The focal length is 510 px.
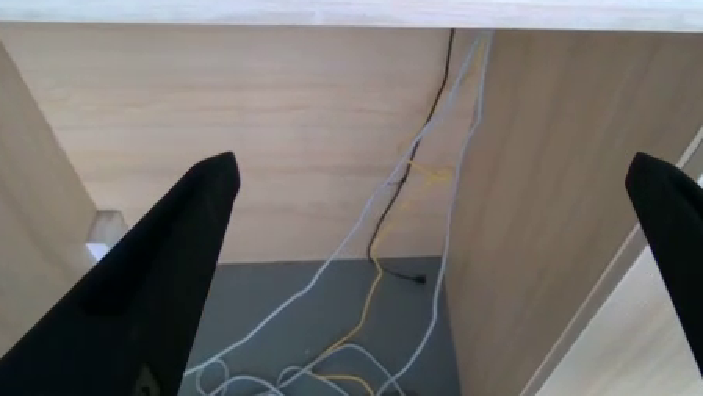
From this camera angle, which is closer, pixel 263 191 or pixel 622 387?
pixel 622 387

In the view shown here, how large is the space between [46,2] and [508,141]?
1.948 feet

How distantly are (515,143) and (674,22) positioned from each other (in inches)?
17.24

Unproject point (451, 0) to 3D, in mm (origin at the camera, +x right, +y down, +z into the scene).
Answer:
(48, -94, 238)

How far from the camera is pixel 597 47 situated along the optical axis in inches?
18.21

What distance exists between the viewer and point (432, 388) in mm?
1047

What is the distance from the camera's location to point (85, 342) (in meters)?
0.08

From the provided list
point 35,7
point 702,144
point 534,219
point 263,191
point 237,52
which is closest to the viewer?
point 35,7

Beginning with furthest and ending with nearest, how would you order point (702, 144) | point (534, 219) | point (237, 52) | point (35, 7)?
point (237, 52)
point (534, 219)
point (702, 144)
point (35, 7)

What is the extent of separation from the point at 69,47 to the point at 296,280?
2.114 ft

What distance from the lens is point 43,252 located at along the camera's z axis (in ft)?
2.90

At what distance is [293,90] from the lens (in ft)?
2.83

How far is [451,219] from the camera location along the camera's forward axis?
1.08 metres

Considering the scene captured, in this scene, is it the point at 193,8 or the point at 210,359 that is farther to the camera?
the point at 210,359

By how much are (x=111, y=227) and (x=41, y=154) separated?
21.8 centimetres

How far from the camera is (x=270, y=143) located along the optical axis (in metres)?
0.95

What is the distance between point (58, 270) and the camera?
0.92m

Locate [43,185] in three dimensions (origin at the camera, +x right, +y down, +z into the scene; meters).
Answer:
(-0.505, -0.020, 0.884)

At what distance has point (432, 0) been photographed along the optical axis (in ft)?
0.78

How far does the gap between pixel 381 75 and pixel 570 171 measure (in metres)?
0.40

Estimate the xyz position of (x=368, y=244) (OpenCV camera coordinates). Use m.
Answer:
(0.041, 0.111, 1.181)

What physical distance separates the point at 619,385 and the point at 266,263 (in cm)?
80.4
